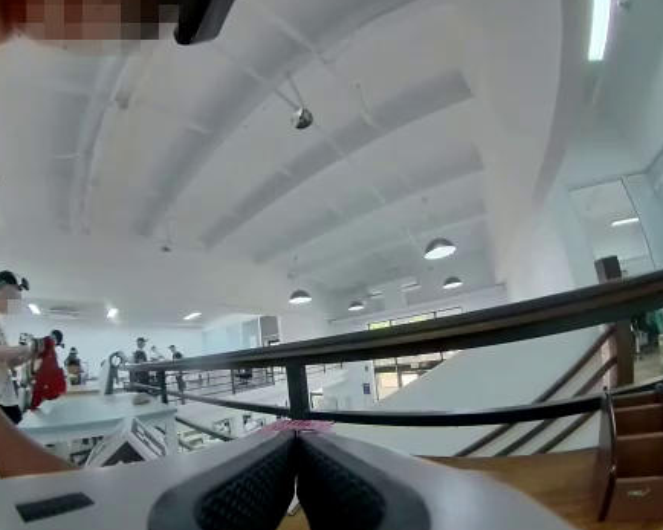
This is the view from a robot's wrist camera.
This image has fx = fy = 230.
- viewer distance to the dark railing at <498, 323>: 0.41 m
- the dark railing at <498, 323>–the spot at pixel <338, 254> distance: 5.60 m
- the spot at pixel <431, 223> depth estimate: 5.32 m
